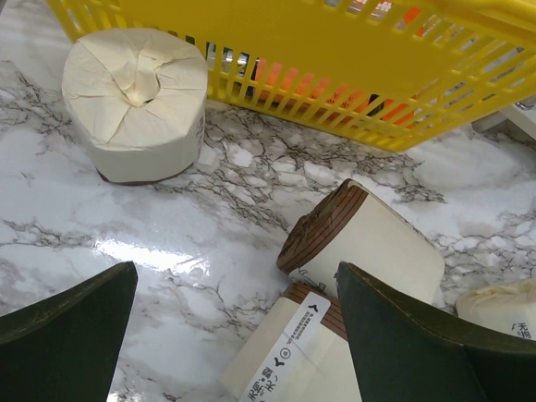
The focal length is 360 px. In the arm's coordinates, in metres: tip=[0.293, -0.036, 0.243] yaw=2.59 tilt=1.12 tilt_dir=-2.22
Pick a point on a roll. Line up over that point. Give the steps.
Roll: at (135, 80)
Where the gripper would land: (199, 297)
Gap right in the image ≈ -0.064 m
Gap up in the image ≈ 0.166 m
Image right, in the arm's axes = (cos(yaw), sin(yaw)) = (cos(2.59), sin(2.59)) = (-0.852, 0.524)
Image up, in the arm's axes = (-sin(yaw), cos(yaw)) = (-0.524, -0.852)
Move = gap right × image right + gap up × image up = -0.064 × (-0.852, 0.524) + 0.166 × (-0.524, -0.852) = (-0.032, -0.175) m
Target = tip + move = (0.293, -0.036) + (-0.032, -0.175) = (0.261, -0.211) m
Distance to move = √((-0.032)² + (-0.175)²) = 0.178 m
Lined up to begin with (within 0.02 m)? 0.178 ≥ 0.02, so no
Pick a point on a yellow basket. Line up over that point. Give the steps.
Yellow basket: at (386, 76)
Where the gripper would land: (199, 297)
Gap right in the image ≈ 0.136 m
Gap up in the image ≈ 0.170 m
Image right, in the arm's axes = (cos(yaw), sin(yaw)) = (cos(2.59), sin(2.59)) = (-0.852, 0.524)
Image up, in the arm's axes = (-sin(yaw), cos(yaw)) = (-0.524, -0.852)
Move = gap right × image right + gap up × image up = 0.136 × (-0.852, 0.524) + 0.170 × (-0.524, -0.852) = (-0.205, -0.074) m
Target = tip + move = (0.293, -0.036) + (-0.205, -0.074) = (0.088, -0.110) m
Distance to move = √((-0.205)² + (-0.074)²) = 0.218 m
Lined up to begin with (within 0.02 m)? 0.218 ≥ 0.02, so no
